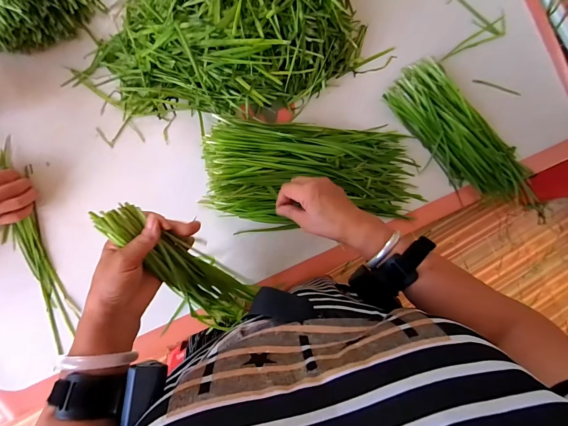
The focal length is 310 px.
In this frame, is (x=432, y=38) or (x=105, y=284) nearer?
(x=105, y=284)

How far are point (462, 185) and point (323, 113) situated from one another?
0.299 metres

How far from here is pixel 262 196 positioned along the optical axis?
49.1 cm

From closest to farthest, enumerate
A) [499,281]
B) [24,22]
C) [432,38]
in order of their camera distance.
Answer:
[24,22] < [432,38] < [499,281]

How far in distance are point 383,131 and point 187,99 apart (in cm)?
35.7

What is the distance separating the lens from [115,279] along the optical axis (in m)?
0.323

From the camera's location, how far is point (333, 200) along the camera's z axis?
40.5cm

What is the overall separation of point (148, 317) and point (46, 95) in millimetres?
402

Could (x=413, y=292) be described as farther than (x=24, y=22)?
No

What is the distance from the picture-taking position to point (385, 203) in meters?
0.575

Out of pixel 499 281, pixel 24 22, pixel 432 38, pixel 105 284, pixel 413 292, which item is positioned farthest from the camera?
pixel 499 281

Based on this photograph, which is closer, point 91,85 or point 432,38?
point 91,85

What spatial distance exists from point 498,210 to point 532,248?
0.892ft

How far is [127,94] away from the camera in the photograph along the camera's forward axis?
526 mm

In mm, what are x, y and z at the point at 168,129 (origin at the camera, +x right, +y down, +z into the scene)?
(-195, -140, 531)

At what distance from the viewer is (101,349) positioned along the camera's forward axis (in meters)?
0.308

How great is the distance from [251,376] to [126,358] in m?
0.168

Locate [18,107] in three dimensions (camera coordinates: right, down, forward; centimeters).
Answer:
(-42.4, -16.9, 50.0)

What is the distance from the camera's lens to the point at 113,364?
305mm

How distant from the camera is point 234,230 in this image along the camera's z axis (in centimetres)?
53.2

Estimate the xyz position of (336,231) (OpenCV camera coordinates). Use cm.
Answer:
(6.6, 2.3, 39.7)

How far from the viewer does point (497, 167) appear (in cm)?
60.2

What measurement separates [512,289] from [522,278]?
74 mm
